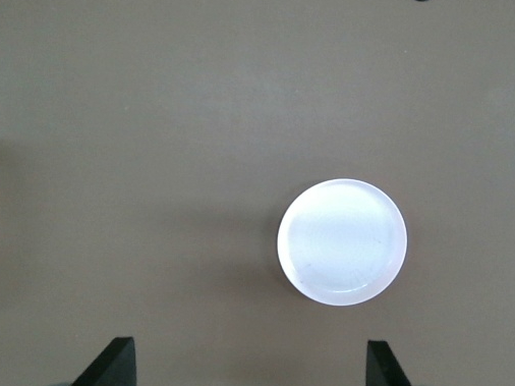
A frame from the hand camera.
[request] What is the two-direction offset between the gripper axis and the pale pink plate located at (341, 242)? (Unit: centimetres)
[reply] right 10 centimetres, down 4 centimetres
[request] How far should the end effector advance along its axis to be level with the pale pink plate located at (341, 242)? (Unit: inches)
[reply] ~16 inches
